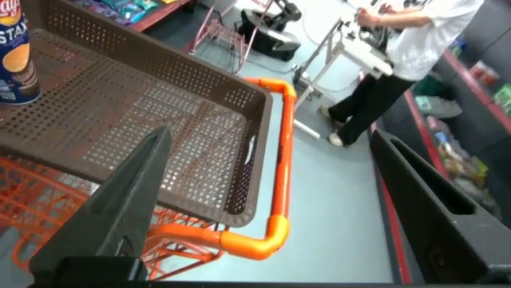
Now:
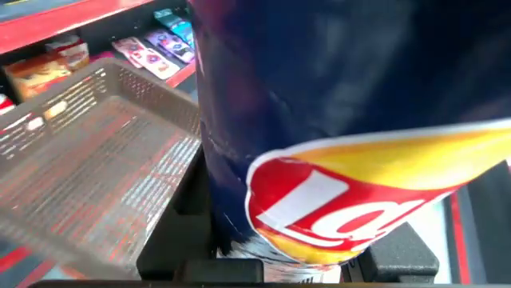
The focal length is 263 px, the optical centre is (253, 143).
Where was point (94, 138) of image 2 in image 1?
hidden
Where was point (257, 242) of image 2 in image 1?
out of view
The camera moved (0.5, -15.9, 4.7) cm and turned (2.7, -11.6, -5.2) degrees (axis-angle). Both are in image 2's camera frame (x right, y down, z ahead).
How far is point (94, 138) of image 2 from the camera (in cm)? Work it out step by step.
In image 1: hidden, so can't triangulate
Depth ≈ 50.5 cm
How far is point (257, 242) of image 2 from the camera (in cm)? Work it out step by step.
In image 1: out of view, so can't triangulate
Depth ≈ 7.2 cm
